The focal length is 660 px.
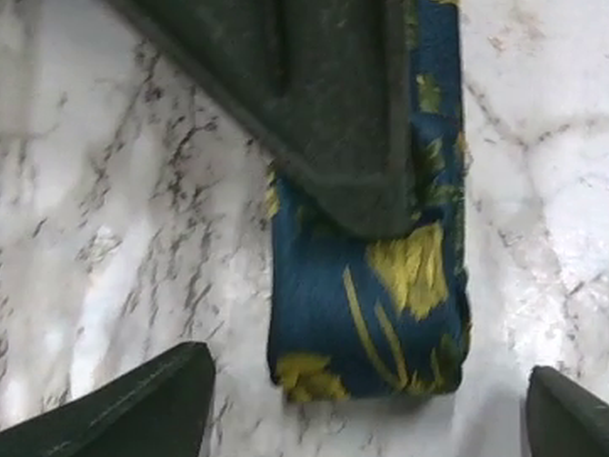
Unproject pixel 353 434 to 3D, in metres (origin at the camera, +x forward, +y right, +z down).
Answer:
(0.149, 0.011, 0.048)

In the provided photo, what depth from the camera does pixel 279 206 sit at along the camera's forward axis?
0.138 meters

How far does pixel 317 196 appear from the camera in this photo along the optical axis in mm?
131

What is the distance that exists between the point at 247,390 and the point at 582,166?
104 millimetres

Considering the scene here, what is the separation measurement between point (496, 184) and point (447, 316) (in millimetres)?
56

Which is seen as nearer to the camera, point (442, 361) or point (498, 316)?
point (442, 361)

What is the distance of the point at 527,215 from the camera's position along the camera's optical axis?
0.166m

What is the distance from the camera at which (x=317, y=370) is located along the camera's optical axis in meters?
0.131

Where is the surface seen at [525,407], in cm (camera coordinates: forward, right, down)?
(14.9, 5.2, 4.2)

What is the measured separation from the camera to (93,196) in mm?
170

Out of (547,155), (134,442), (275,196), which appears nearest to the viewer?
(134,442)

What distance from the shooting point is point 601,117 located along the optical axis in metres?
0.175

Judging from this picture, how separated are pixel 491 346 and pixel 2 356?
11.4 centimetres

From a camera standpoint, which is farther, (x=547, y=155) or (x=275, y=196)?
(x=547, y=155)

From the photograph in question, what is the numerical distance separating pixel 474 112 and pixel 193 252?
82mm

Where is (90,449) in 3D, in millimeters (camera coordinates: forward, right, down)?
(99, -31, 33)

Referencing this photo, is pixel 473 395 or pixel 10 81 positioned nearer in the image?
pixel 473 395

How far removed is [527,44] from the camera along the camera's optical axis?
18.2 cm

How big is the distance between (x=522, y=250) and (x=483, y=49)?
0.190ft

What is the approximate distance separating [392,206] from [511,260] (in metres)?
0.049

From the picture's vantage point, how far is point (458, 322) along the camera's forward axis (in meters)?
0.127

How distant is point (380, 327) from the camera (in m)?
0.127

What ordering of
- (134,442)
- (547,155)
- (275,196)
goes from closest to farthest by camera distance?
(134,442) → (275,196) → (547,155)
